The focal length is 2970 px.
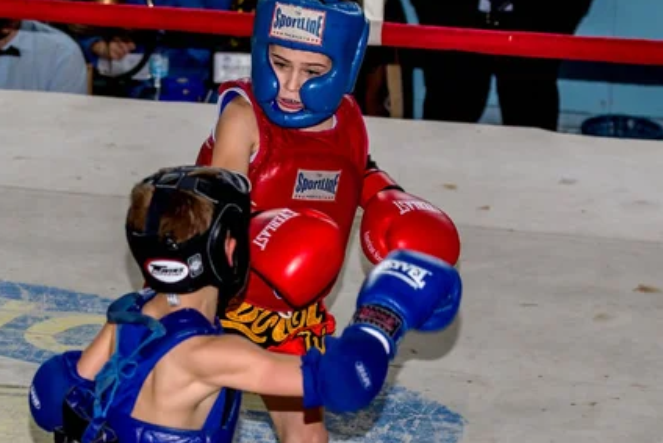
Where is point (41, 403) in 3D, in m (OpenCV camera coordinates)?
(-0.53, 0.33, 5.40)

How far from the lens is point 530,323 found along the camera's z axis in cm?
866

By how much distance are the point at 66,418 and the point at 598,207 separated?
5350 mm

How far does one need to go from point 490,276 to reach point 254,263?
3423 mm

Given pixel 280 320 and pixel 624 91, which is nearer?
pixel 280 320

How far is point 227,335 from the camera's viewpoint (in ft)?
16.7

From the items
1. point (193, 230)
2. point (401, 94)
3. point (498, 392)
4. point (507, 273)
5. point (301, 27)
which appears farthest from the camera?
point (401, 94)

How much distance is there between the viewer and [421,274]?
534cm

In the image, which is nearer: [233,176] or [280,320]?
[233,176]

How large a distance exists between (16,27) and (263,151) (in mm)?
7115

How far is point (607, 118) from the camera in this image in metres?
15.2

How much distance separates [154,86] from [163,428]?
8.87 meters

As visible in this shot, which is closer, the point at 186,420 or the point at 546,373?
the point at 186,420

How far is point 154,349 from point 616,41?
648cm

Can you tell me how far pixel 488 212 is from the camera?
10166mm

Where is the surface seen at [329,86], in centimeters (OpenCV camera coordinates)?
(0, -29, 629)

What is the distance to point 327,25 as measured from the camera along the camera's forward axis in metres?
6.25

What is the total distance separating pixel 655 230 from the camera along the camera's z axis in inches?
393

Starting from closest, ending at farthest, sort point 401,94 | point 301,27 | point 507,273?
point 301,27 < point 507,273 < point 401,94

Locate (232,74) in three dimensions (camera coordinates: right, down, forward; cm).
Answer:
(-46, -68, 1373)

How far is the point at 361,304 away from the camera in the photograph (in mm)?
5304

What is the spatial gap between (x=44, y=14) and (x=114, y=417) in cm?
671

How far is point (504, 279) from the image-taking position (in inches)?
362
